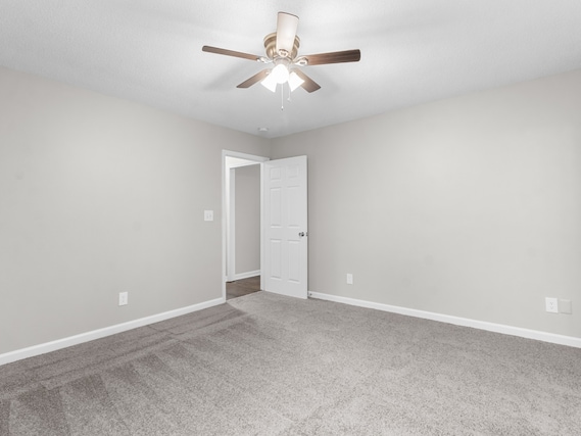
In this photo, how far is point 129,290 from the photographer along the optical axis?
330 centimetres

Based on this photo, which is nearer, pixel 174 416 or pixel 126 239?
pixel 174 416

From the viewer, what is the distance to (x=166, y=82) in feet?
9.41

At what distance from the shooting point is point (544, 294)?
9.50 feet

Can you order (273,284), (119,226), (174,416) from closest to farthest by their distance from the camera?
(174,416) < (119,226) < (273,284)

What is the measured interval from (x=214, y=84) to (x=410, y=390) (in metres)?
2.96

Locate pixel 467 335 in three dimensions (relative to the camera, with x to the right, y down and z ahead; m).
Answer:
(1.71, 1.14, 3.04)

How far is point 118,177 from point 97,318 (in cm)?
143

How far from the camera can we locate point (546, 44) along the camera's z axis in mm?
2327

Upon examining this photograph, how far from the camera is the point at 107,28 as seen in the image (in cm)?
206

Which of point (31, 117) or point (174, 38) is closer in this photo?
point (174, 38)

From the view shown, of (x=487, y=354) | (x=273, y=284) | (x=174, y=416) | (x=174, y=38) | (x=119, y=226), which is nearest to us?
(x=174, y=416)

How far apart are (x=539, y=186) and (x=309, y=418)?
285cm

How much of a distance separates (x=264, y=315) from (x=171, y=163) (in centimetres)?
212

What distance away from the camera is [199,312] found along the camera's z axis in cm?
380

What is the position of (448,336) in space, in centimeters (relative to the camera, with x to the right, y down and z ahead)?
(153, 114, 302)

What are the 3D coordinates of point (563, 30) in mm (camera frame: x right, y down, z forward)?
(1861, -1283, 2149)

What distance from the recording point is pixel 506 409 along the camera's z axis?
6.14ft

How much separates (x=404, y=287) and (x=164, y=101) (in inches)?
135

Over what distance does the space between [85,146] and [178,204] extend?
3.69ft

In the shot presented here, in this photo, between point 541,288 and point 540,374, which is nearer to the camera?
point 540,374

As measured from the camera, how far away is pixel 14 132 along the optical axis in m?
2.57

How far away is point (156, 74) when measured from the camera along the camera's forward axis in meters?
2.71
